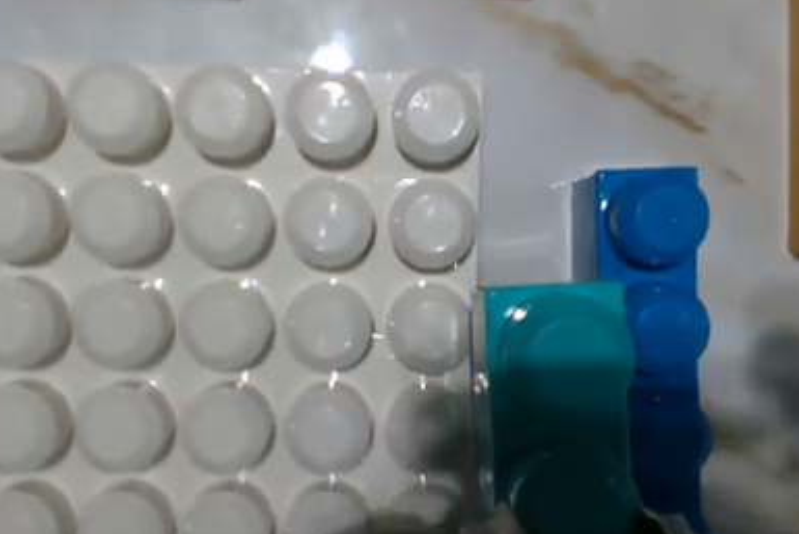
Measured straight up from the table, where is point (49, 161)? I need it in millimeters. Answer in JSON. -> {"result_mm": 23}
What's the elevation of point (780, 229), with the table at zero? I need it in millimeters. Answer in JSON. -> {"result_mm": 0}
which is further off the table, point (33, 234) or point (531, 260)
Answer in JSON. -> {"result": "point (33, 234)"}
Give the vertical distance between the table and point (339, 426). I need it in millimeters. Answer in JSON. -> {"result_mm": 34}
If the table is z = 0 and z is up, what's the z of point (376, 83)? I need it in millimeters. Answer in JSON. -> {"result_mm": 30}
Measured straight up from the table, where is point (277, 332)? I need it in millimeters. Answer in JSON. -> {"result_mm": 24}
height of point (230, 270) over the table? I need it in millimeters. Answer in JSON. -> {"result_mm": 25}
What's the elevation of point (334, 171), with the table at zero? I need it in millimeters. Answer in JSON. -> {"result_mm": 25}
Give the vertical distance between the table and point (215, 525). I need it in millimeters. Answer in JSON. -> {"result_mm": 33}
